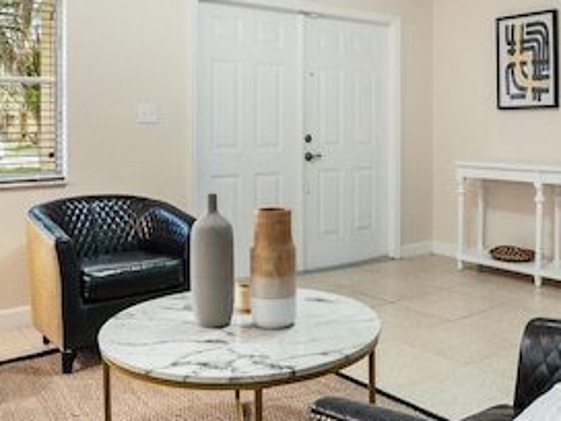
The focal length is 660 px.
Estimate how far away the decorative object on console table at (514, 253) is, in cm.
484.4
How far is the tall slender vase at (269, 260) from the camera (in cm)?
205.7
